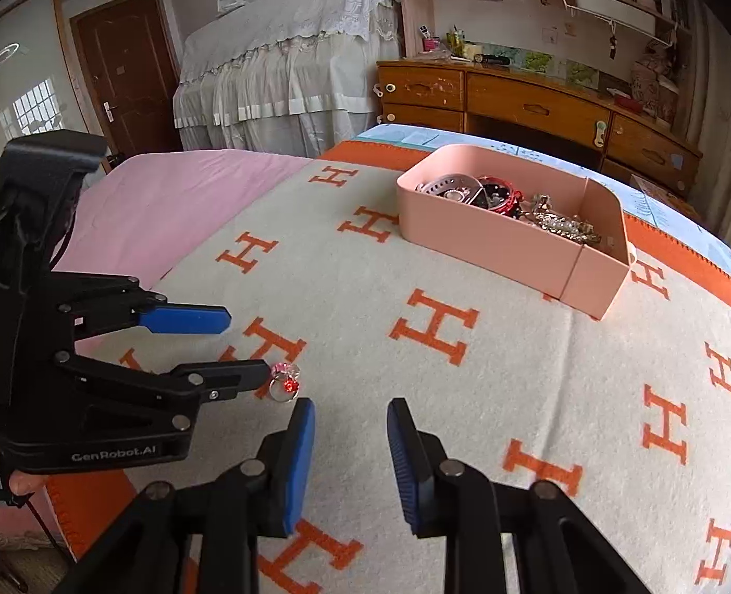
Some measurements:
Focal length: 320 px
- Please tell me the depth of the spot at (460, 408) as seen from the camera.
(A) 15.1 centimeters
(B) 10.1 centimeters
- A
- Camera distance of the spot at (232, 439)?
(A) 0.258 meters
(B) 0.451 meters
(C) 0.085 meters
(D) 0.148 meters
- D
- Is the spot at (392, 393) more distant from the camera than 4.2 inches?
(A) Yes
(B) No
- A
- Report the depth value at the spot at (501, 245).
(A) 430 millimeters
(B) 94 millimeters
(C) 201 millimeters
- C
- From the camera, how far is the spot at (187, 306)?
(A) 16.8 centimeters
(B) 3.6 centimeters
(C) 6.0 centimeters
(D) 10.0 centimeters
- A
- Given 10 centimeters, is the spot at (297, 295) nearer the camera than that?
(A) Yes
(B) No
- B
